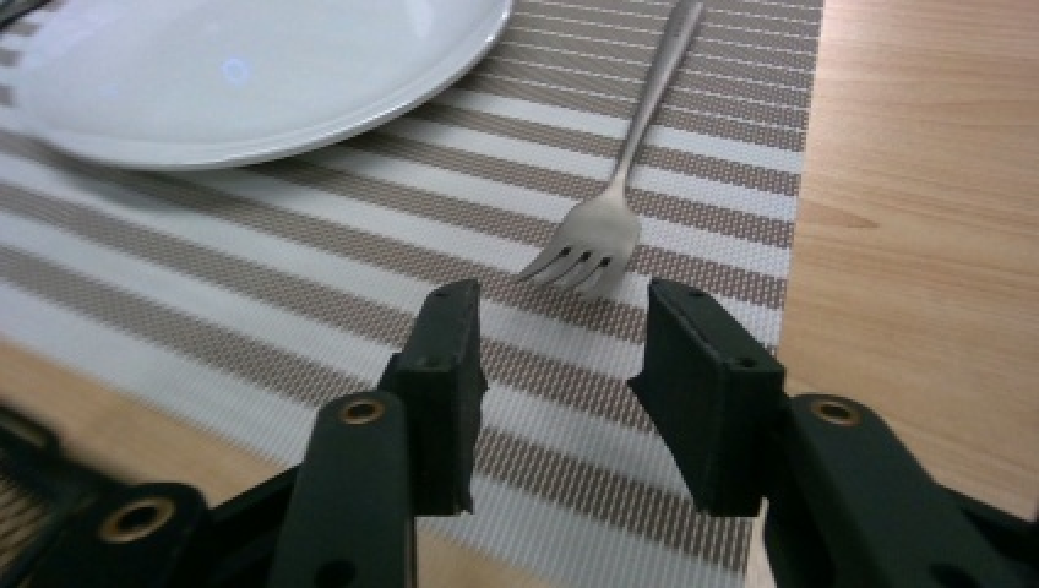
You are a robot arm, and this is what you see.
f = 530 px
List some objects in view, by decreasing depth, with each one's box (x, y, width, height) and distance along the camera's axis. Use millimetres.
1. white plate: [12, 0, 500, 172]; 221 mm
2. silver fork: [517, 0, 186, 299]; 157 mm
3. striped placemat: [0, 0, 821, 586]; 154 mm

